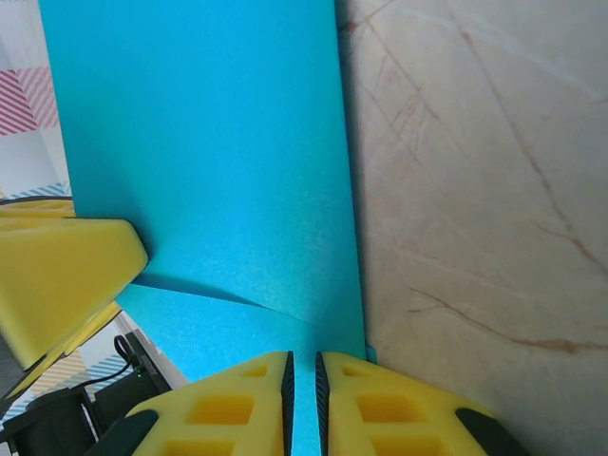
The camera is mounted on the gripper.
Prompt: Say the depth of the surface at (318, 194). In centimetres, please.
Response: 7.2

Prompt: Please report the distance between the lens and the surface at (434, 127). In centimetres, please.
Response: 5.2

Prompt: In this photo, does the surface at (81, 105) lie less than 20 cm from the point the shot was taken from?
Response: yes

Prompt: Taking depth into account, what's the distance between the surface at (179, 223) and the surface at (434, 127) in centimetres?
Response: 7.3

